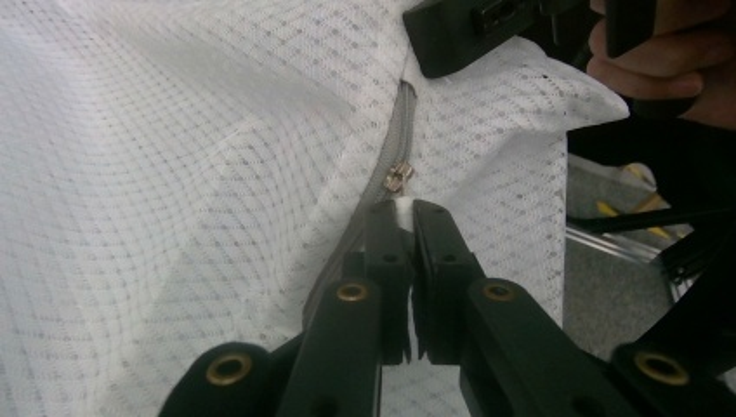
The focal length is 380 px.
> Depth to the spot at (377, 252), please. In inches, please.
roughly 3.3 inches
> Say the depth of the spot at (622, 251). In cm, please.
roughly 115.6 centimeters
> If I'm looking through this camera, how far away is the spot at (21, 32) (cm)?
roughly 22.4 centimeters
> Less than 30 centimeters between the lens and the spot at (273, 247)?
yes
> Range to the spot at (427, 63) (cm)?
roughly 15.0 centimeters
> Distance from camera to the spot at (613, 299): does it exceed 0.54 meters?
yes
